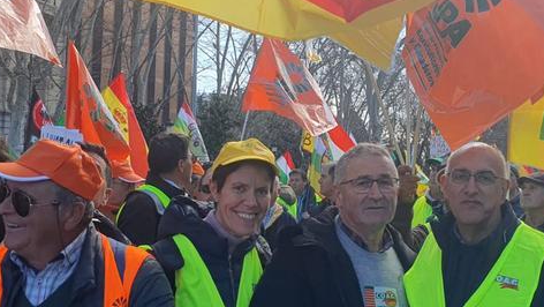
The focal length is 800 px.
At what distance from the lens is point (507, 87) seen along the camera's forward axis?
153 inches

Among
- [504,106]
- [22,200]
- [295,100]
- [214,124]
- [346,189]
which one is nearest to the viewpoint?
[22,200]

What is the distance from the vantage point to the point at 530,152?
5178mm

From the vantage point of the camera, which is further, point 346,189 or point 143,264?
point 346,189

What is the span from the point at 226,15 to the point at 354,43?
76 cm

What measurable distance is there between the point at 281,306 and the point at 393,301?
1.45 ft

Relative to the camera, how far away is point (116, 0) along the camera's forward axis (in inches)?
930

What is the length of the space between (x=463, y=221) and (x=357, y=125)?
43867mm

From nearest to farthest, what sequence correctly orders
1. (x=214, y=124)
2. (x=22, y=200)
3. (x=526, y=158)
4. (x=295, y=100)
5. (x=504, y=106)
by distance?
(x=22, y=200) < (x=504, y=106) < (x=526, y=158) < (x=295, y=100) < (x=214, y=124)

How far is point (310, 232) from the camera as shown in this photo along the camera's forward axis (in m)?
3.01

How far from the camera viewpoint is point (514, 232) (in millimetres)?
2864

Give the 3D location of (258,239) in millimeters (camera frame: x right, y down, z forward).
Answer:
(-54, 365, 3416)

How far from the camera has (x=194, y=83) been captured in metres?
27.7

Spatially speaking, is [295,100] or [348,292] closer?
[348,292]

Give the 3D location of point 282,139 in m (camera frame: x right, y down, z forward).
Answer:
(0.56, -0.72, 39.75)

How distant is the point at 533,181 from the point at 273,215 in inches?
77.0

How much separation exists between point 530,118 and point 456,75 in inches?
63.7

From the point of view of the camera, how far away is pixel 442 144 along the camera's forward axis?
64.8ft

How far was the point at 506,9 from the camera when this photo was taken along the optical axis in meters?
3.94

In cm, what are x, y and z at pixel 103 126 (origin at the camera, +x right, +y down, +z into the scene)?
(-141, -23, 690)

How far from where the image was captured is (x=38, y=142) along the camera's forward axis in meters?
2.65

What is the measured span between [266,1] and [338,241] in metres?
1.03

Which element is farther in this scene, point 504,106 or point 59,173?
point 504,106
